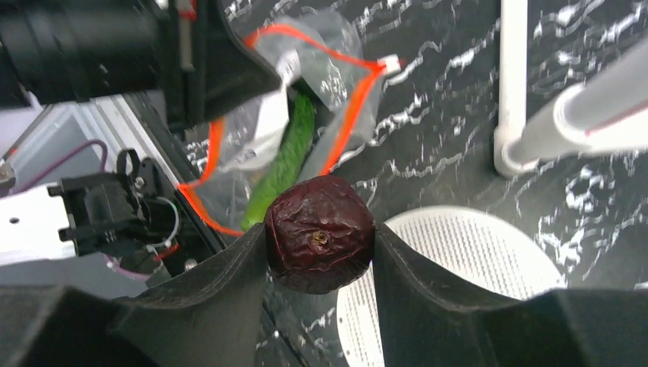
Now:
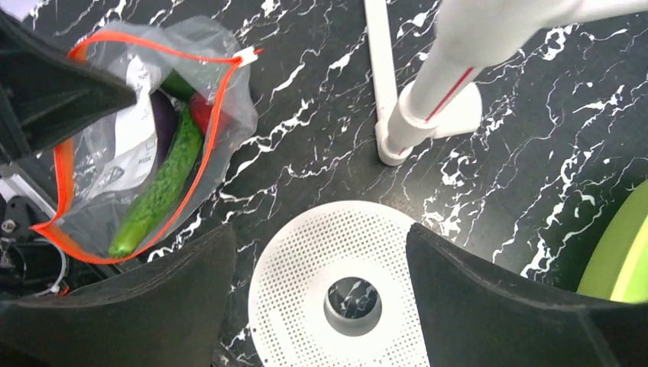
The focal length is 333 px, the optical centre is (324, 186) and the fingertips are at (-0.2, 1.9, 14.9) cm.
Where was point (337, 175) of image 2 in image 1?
[442, 177]
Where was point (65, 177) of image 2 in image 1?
[214, 148]
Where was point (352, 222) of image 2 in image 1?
[454, 230]
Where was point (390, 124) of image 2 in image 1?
[526, 133]
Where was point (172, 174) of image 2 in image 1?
[291, 157]
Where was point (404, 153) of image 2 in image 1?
[529, 165]
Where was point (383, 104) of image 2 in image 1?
[509, 109]
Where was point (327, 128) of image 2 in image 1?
[438, 127]
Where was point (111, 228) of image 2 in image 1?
[230, 200]
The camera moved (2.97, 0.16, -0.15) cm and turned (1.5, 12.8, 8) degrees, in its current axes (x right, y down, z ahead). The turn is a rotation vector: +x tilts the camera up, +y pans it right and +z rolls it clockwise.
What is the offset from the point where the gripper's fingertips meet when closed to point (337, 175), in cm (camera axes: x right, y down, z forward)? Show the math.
Match in image 1: (442, 177)
Lens distortion: small
Without the rotation = (442, 177) rotated by (-1.5, -12.8, -8) degrees = (362, 175)
Shift in x = 362 - 337 = 25 px
Pixels from centre = 362 - 324 = 38 px
Depth = (focal length · move right - pixels from centre · move ahead) / shift = (333 · 2.97 - 38 · (-0.15)) / 25 = (989.01 - (-5.7)) / 25 = 994.71 / 25 = 39.8 cm
Right of the camera = (x - centre x) · depth / focal length = (337 - 324) · 39.8 / 333 = 1.6 cm
Down from the camera = (y - centre y) · depth / focal length = (175 - 186) · 39.8 / 333 = -1.3 cm
Offset = (right, down, depth) - fingertips = (1.6, -1.3, 39.8) - (-0.2, 1.9, 14.9) = (1.8, -3.2, 24.9) cm
Would the fingertips close on that exact spot? no
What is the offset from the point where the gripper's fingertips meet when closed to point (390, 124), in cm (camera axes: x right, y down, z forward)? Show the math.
Match in image 1: (526, 133)
Lens distortion: small
Without the rotation = (526, 133) rotated by (-1.5, -12.8, -8) degrees = (427, 127)
Shift in x = 427 - 390 = 37 px
Pixels from centre = 427 - 324 = 103 px
Depth = (focal length · move right - pixels from centre · move ahead) / shift = (333 · 2.97 - 103 · (-0.15)) / 37 = (989.01 - (-15.45)) / 37 = 1004.46 / 37 = 27.1 cm
Right of the camera = (x - centre x) · depth / focal length = (390 - 324) · 27.1 / 333 = 5.4 cm
Down from the camera = (y - centre y) · depth / focal length = (124 - 186) · 27.1 / 333 = -5.0 cm
Offset = (right, down, depth) - fingertips = (5.4, -5.0, 27.1) - (-0.2, 1.9, 14.9) = (5.6, -6.9, 12.2) cm
Would the fingertips close on that exact spot? no
